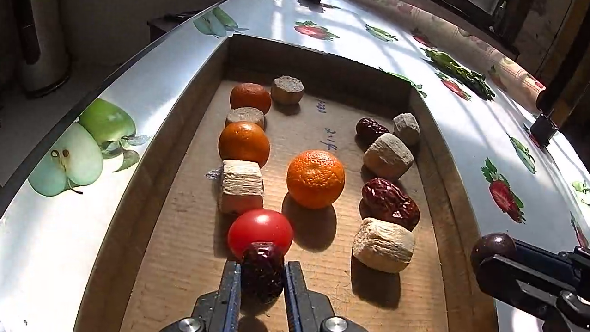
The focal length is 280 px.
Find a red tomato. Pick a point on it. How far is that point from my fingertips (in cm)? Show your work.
Where the fingertips would meet: pixel (262, 269), depth ≈ 13.1 cm
Red tomato: pixel (255, 225), depth ≈ 13.5 cm
Ahead = object depth − fingertip depth = 13.5 − 13.1 = 0.4 cm
Right of the fingertips ≈ -0.3 cm
Down from the fingertips ≈ -2.1 cm
Straight-line distance = √(ahead² + right² + down²) = √(0.4² + (-0.3)² + (-2.1)²) = 2.2 cm
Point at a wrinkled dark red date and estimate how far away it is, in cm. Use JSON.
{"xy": [388, 204], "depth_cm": 16.5}
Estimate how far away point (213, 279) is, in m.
0.141
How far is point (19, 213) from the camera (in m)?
0.123
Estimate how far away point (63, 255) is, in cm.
12.7
